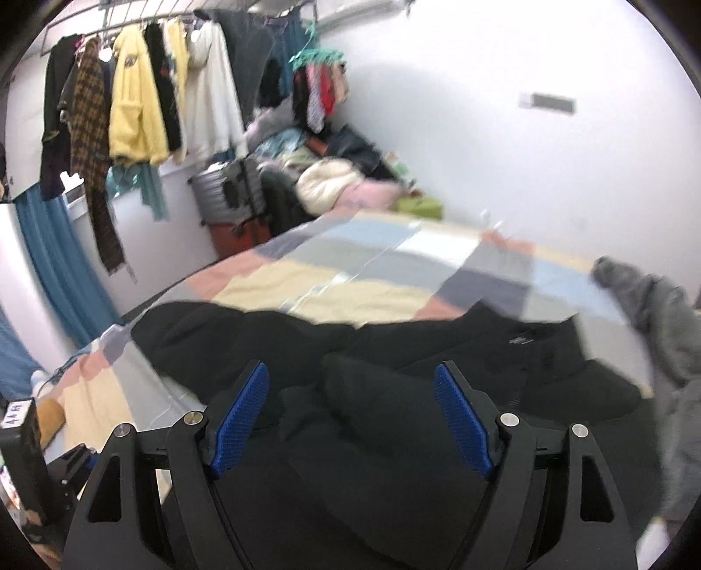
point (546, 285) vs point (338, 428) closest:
Point (338, 428).
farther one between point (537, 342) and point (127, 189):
Point (127, 189).
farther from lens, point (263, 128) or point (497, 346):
Point (263, 128).
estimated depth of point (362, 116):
63.9in.
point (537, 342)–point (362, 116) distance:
73.6in.
